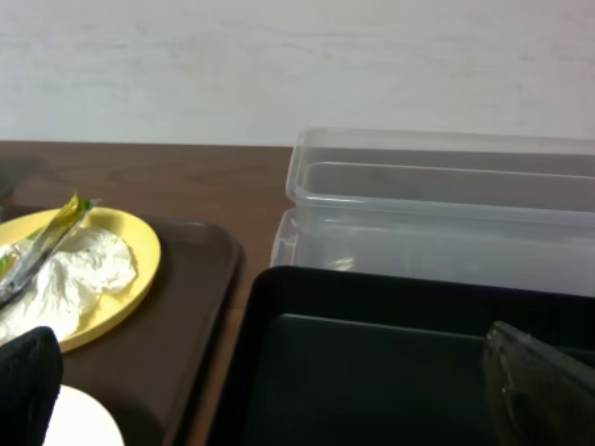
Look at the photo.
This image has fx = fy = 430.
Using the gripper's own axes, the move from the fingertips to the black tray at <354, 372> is 61 mm to the right, 147 mm down and 141 mm forward.
